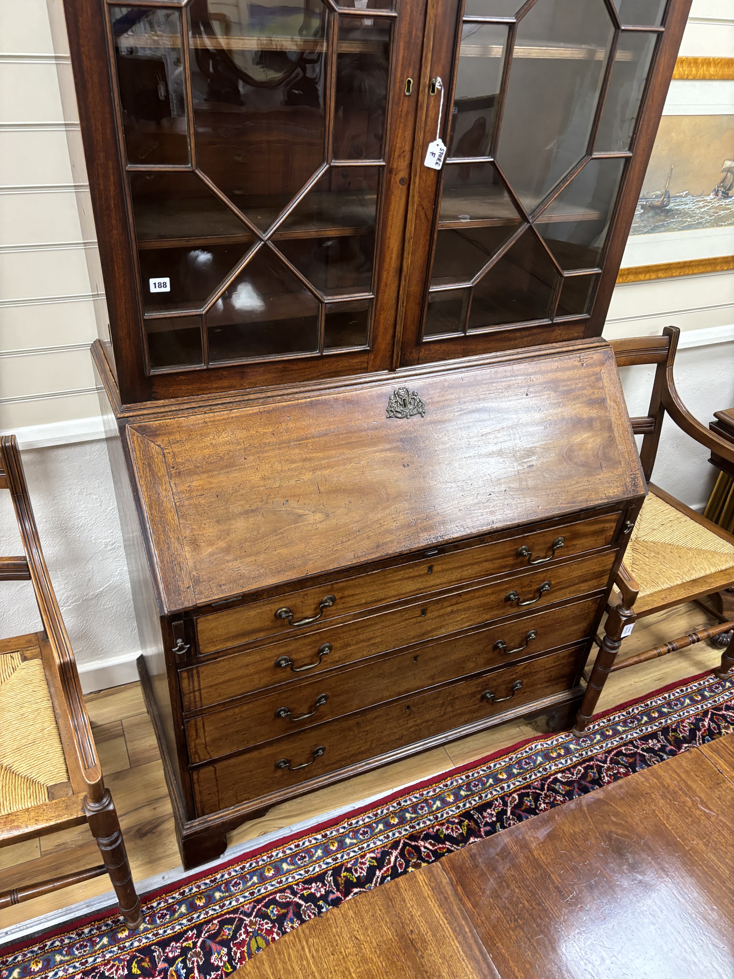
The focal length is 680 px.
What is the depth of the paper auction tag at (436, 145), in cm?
131.8
